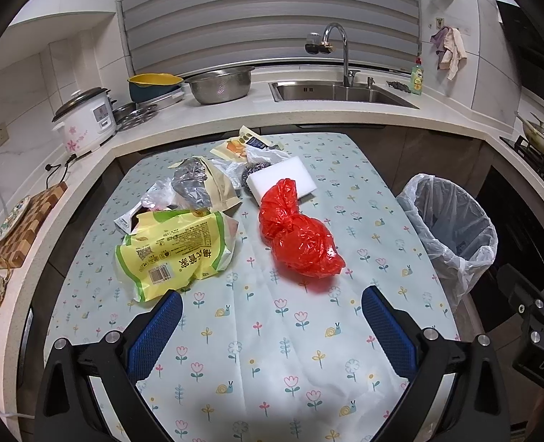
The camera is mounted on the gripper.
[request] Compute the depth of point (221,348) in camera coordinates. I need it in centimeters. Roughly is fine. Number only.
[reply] 22
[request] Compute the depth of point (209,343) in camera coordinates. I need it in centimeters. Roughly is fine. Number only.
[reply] 22
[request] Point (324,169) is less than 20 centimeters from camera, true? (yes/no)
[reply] No
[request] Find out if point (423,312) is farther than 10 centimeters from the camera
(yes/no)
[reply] Yes
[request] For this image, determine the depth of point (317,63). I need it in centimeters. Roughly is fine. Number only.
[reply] 95
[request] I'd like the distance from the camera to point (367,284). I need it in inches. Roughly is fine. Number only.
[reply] 10
